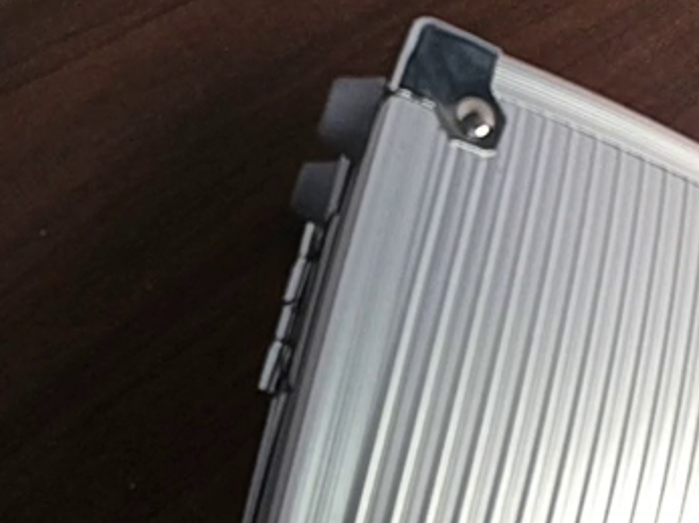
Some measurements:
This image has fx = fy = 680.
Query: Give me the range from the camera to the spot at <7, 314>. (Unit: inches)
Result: 5.5
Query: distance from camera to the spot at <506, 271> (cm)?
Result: 9.5
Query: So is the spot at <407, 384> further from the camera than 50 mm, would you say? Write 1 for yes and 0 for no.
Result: 1
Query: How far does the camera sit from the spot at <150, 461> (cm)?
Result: 13.8
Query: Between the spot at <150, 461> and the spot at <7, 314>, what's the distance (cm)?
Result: 4.7
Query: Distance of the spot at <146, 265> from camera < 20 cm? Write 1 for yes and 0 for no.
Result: 1
